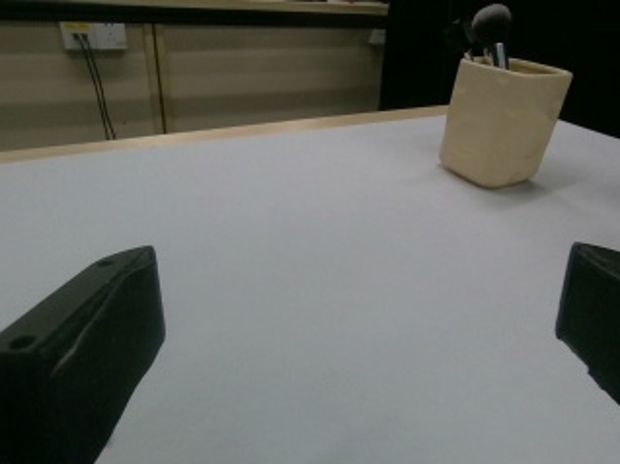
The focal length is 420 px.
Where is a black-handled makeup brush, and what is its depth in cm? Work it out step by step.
Location: (494, 18)
Endpoints: (473, 33), (508, 36)
Apparent span = sqrt((508 - 473)^2 + (36 - 33)^2) = 35 px
Real span: about 3.1 cm
Depth = focal length * real span / apparent span = 420 * 3.1 / 35 = 37.2 cm
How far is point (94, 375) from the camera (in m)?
0.067
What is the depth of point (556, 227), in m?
0.357
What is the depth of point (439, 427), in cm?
18.6
